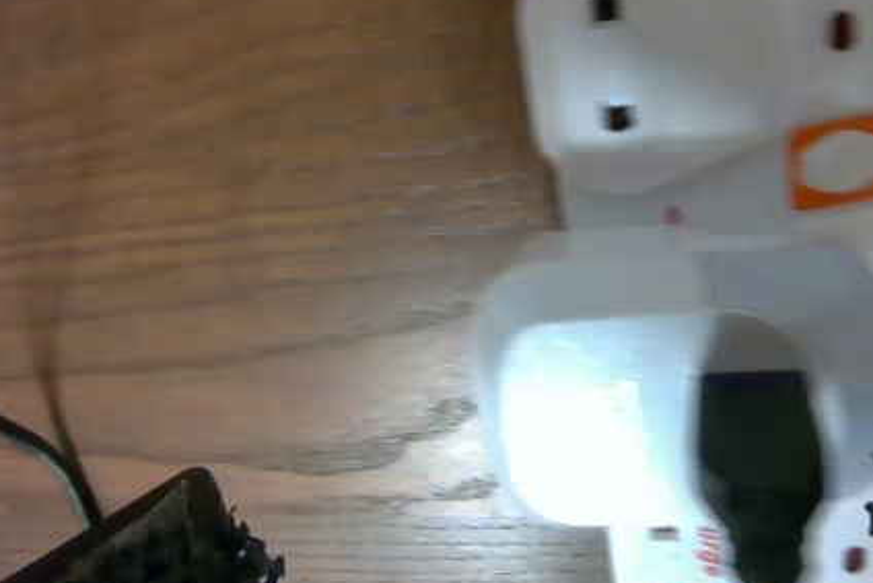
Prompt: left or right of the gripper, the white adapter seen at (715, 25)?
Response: Right

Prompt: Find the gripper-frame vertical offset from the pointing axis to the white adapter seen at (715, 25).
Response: Up by 5.9 centimetres

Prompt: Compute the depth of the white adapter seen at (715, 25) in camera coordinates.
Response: 11.7 centimetres

